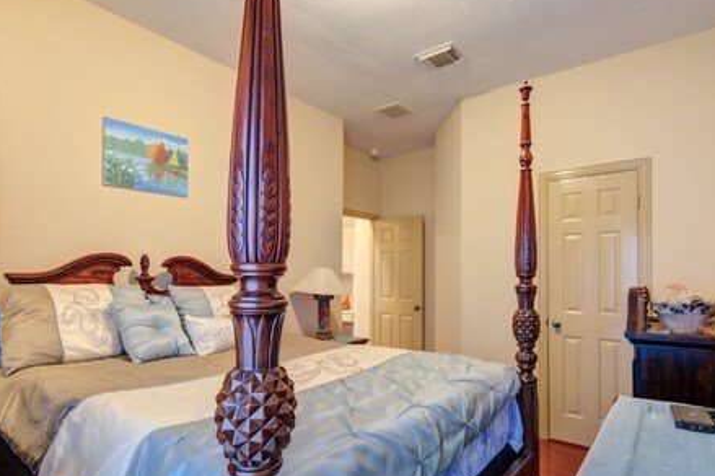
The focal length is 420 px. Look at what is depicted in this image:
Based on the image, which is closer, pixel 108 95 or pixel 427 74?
pixel 108 95

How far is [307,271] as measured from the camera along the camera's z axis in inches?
163

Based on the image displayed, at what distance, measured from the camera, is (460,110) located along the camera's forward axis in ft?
13.5

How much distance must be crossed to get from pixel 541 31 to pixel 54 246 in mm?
3475

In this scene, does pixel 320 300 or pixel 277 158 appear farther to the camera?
pixel 320 300

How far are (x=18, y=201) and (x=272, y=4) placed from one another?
2464 millimetres

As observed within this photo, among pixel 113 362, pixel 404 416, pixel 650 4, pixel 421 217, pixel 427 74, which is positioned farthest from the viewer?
pixel 421 217

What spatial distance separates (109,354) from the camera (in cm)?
220

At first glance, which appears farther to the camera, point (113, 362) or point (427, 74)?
point (427, 74)

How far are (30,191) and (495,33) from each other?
314 centimetres

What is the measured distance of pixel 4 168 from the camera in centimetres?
252

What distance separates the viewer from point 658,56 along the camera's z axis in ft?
10.1

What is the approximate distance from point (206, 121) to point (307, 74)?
92 centimetres

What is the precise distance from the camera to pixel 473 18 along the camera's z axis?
9.40 feet

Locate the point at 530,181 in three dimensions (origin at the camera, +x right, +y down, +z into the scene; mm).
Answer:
(873, -276, 2073)

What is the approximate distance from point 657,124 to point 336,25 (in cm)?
245

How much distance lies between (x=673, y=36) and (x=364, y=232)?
4180 mm

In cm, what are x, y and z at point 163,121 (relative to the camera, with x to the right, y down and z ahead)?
(-140, -83, 324)

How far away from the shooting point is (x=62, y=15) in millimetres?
2821

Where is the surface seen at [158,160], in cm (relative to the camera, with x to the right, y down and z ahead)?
(-141, -54, 317)

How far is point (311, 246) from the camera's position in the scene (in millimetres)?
4231

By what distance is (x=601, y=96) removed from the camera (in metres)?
3.30

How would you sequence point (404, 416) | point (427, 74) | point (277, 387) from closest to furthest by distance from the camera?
point (277, 387) < point (404, 416) < point (427, 74)
